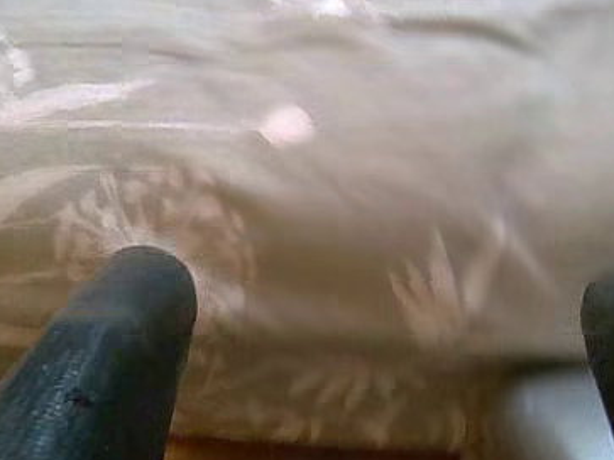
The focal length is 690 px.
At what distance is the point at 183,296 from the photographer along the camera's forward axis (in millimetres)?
99

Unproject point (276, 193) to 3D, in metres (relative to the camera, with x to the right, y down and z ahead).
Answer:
(-0.013, -0.015, 0.287)

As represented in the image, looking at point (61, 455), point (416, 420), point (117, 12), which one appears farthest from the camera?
point (416, 420)

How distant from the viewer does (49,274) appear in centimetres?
30.3

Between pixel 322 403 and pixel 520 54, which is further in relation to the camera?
pixel 322 403

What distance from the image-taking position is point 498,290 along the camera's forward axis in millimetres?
276

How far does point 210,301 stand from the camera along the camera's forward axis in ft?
0.971

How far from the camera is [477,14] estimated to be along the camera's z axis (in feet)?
1.002

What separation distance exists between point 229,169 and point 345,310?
78 mm

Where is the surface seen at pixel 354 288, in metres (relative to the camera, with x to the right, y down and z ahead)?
(0.019, 0.025, 0.286)

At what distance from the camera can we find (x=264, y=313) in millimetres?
296

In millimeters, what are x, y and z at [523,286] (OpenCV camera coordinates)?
(88, 23, 274)

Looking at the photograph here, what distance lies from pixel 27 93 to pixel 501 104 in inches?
8.35

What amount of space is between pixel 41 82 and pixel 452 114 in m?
0.186

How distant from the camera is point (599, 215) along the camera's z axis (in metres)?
0.269

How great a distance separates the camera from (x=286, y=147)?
0.956 feet

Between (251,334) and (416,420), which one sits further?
(416,420)

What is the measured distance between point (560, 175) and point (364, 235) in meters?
0.084

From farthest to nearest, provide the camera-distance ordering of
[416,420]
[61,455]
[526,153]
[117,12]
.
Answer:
[416,420] → [117,12] → [526,153] → [61,455]

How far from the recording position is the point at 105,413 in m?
0.065

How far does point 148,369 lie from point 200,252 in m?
0.217

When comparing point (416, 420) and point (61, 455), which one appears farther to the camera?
point (416, 420)
